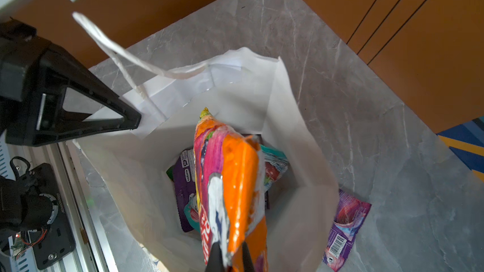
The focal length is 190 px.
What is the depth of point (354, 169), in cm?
40.3
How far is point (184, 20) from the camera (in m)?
0.546
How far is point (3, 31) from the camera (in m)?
0.132
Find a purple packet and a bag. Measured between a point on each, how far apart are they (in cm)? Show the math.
Purple packet: at (353, 209), depth ≈ 35.9 cm
Bag: at (238, 83), depth ≈ 20.9 cm
Gap across the image ≈ 28.6 cm
Depth gap = 35.9 − 20.9 = 15.0 cm
Total distance = √(gap across the image² + depth gap²) = √(28.6² + 15.0²) = 32.3 cm
